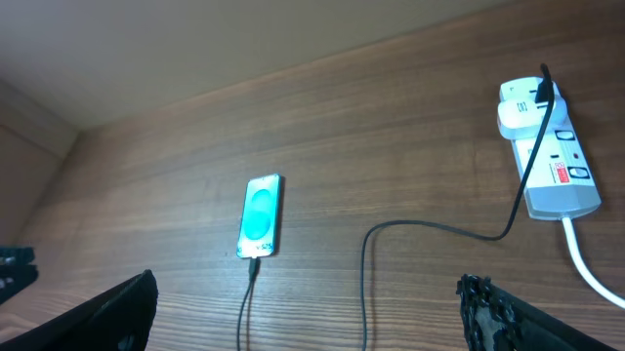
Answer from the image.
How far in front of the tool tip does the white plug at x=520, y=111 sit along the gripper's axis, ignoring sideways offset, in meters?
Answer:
0.312
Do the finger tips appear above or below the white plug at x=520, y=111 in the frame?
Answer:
below
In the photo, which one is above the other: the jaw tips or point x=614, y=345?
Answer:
the jaw tips
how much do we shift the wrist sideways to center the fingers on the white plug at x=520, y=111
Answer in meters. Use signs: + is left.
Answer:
-0.256
